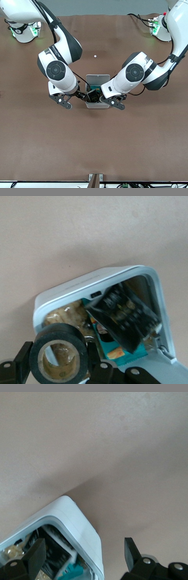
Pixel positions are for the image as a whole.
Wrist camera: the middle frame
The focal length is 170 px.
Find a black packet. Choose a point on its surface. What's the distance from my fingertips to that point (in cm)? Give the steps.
Where the fingertips would meet: pixel (59, 358), depth ≈ 16.4 cm
Black packet: pixel (125, 317), depth ≈ 19.2 cm
Forward = object depth - fingertip depth = 19.2 - 16.4 = 2.8 cm
Right of the fingertips ≈ 7.4 cm
Down from the fingertips ≈ -3.6 cm
Distance = √(forward² + right² + down²) = √(2.8² + 7.4² + (-3.6)²) = 8.7 cm
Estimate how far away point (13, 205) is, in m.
0.257
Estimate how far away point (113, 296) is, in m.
0.189
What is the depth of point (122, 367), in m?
0.218
